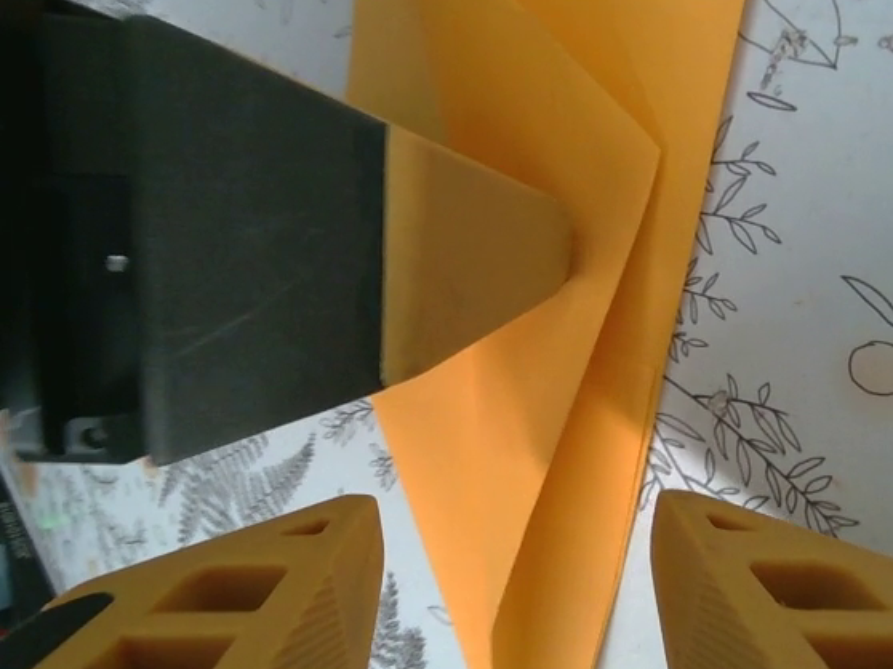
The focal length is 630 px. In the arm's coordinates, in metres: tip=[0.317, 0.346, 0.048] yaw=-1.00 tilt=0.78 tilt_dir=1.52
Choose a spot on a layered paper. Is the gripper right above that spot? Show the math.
Layered paper: at (544, 392)
Spot straight below the gripper: (616, 474)
Error right in the image ≈ -0.015 m
Error up in the image ≈ 0.014 m
Image right, in the arm's axes = (cos(yaw), sin(yaw)) = (cos(-1.00), sin(-1.00)) = (0.540, -0.841)
Image up, in the arm's axes = (-sin(yaw), cos(yaw)) = (0.841, 0.540)
Move = error right × image right + error up × image up = -0.015 × (0.540, -0.841) + 0.014 × (0.841, 0.540) = (0.004, 0.020) m
Goal = tip + move = (0.317, 0.346) + (0.004, 0.020) = (0.321, 0.366) m
Distance to move = √(0.004² + 0.020²) = 0.02040 m
Lined up (within 0.02 m)? 0.02040 ≥ 0.02, so no
